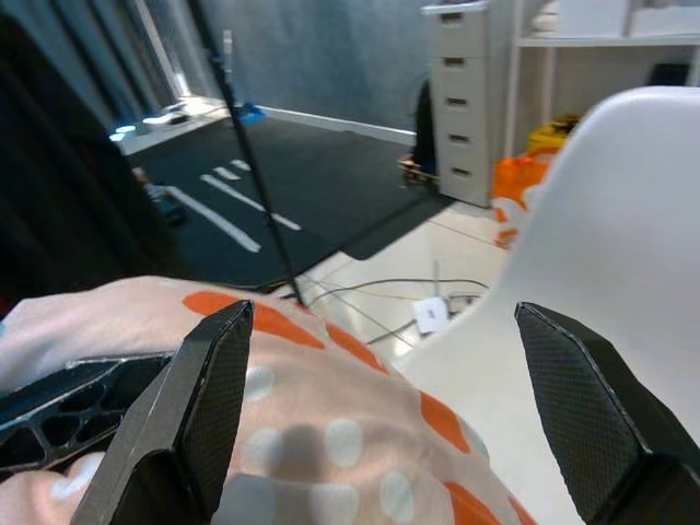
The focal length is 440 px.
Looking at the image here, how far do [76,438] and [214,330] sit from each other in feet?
0.231

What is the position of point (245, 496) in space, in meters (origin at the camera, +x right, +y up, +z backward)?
(-0.026, -0.061, -0.114)

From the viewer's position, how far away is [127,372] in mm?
141

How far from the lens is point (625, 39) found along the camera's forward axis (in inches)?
42.54

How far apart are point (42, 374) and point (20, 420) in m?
0.024

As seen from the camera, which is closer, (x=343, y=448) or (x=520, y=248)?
(x=343, y=448)

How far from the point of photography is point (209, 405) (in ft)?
0.257

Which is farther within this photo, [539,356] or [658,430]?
[539,356]

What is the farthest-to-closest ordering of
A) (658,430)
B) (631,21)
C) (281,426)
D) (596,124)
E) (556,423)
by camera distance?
(631,21) > (596,124) > (281,426) > (556,423) > (658,430)

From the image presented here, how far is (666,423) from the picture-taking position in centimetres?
6.9

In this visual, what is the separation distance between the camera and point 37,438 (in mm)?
125

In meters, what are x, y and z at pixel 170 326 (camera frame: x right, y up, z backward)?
(-0.061, -0.023, -0.152)

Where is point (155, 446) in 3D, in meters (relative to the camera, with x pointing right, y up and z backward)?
(-0.029, -0.028, -0.067)

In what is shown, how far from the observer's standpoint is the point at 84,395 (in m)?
0.133

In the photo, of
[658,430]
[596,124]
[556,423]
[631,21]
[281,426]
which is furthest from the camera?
[631,21]

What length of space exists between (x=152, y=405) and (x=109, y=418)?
0.076 m

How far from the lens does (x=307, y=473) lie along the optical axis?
129mm

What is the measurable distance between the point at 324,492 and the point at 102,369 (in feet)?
0.261

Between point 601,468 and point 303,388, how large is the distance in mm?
95

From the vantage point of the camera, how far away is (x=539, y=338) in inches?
4.03

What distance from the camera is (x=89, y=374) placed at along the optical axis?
0.462ft

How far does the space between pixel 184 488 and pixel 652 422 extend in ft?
0.242

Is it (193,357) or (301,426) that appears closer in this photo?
(193,357)
